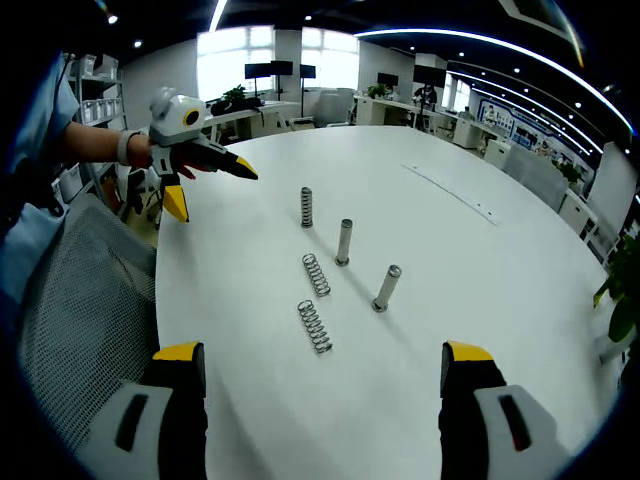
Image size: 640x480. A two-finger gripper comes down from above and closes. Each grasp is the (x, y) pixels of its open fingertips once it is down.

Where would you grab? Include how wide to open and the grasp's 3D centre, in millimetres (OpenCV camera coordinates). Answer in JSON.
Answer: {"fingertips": [[289, 209], [324, 207]], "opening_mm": 49, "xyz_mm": [-24, -52, 287]}

